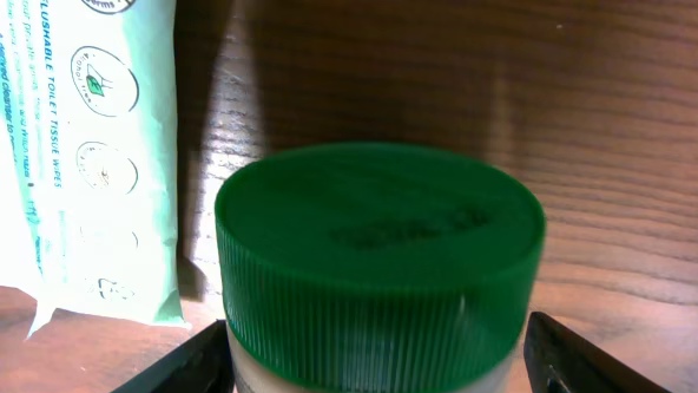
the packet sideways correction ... Left 2 in
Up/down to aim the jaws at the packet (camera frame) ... Up
